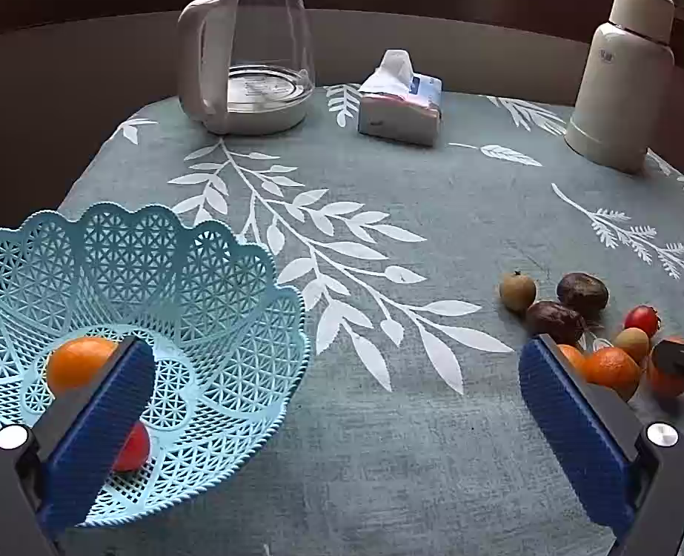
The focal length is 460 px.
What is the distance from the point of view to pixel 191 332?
0.267 metres

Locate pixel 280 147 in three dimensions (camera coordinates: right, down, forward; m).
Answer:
(-0.066, -0.139, 0.471)

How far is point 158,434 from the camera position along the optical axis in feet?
0.689

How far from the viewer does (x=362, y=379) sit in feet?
0.863

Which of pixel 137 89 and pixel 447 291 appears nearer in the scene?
pixel 447 291

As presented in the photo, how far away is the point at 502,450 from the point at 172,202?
1.029 feet

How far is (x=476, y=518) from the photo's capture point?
0.644ft

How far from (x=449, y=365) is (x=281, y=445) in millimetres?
115

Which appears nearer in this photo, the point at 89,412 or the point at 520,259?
the point at 89,412

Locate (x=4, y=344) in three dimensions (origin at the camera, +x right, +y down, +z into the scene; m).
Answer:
(-0.196, 0.047, 0.213)

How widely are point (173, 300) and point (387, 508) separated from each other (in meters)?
0.177

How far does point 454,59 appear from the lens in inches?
28.35

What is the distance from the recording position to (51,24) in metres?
0.587

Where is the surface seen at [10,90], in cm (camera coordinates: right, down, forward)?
(-63.4, -33.1, 64.2)

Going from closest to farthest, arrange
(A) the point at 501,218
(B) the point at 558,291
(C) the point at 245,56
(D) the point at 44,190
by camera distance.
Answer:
(B) the point at 558,291 → (A) the point at 501,218 → (C) the point at 245,56 → (D) the point at 44,190

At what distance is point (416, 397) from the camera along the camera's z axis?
0.257 m

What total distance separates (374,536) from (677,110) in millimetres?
1108

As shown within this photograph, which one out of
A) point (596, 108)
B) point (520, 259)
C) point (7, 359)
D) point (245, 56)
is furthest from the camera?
point (596, 108)

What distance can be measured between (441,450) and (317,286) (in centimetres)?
14.4

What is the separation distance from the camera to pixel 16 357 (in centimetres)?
21.5

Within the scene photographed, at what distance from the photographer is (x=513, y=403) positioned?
0.256 m

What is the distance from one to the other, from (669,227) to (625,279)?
5.90 inches

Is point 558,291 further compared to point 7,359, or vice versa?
point 558,291
